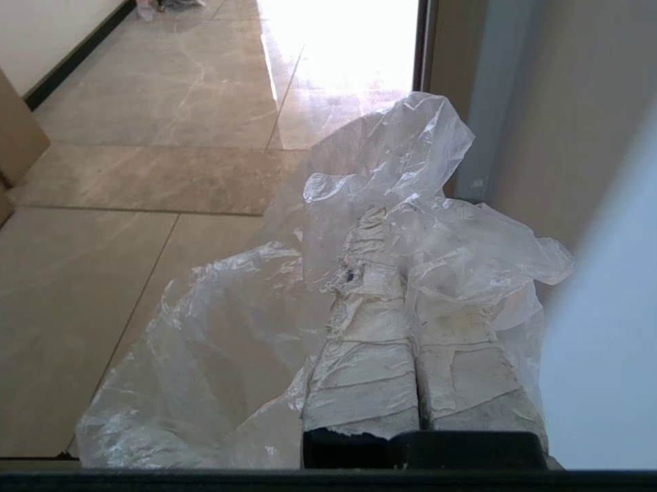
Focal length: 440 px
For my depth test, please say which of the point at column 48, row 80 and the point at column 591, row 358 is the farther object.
The point at column 48, row 80.
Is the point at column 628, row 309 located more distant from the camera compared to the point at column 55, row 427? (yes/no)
No.
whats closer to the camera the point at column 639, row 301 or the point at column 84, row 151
The point at column 639, row 301.
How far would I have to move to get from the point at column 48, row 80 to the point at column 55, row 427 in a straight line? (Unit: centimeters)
Approx. 118.2cm.
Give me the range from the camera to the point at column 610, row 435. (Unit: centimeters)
Approx. 37.7cm.
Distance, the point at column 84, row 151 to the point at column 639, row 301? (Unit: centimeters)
Approx. 133.0cm.
